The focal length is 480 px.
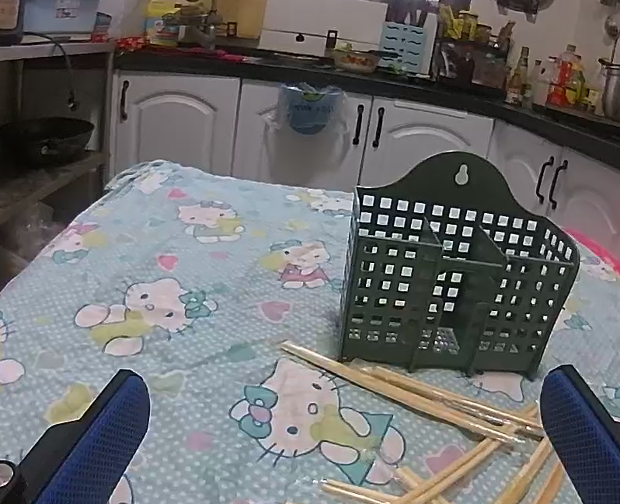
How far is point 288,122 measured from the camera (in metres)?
1.41

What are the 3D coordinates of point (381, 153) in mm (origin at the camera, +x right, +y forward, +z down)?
(223, 1485, -311)

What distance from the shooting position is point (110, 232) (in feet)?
1.73

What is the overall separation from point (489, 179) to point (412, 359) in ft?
0.53

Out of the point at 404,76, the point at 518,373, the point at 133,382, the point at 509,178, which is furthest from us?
the point at 404,76

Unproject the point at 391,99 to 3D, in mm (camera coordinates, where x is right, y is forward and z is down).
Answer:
(250, 1418, -471)

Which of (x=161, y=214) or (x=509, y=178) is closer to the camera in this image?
(x=161, y=214)

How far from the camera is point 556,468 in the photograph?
25.7cm

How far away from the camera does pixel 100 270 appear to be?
441 mm

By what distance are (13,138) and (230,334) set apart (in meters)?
1.20

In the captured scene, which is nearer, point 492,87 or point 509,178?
point 509,178

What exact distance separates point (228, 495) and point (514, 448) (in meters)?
0.19

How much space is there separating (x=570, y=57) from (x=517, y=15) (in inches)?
17.26

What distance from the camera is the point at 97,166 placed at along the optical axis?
1.45 m

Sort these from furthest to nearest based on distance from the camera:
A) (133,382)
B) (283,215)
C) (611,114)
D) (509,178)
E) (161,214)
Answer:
(509,178)
(611,114)
(283,215)
(161,214)
(133,382)

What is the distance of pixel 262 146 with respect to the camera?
1478 mm

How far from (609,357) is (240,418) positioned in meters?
0.35

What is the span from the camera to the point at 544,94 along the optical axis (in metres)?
1.64

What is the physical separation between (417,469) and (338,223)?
41.7 cm

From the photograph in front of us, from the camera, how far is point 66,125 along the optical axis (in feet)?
4.46

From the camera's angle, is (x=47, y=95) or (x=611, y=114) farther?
(x=47, y=95)

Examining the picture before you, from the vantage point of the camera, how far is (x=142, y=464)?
0.24m

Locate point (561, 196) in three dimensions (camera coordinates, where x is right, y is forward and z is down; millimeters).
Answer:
(600, 1031, -133)
